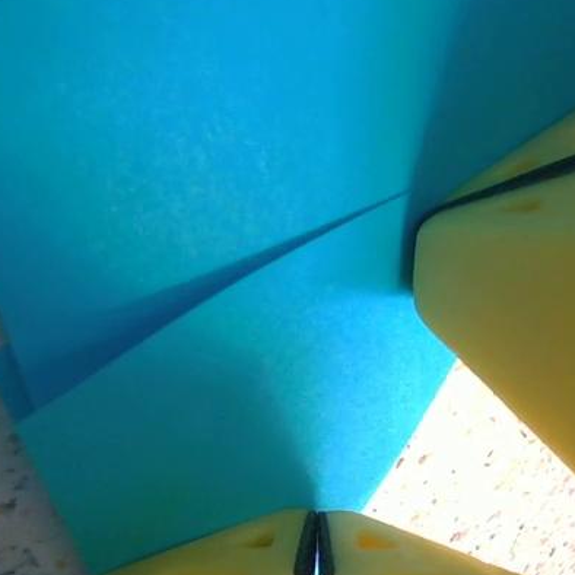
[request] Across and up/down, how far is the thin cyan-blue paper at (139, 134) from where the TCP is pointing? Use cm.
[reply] left by 1.6, up by 6.5
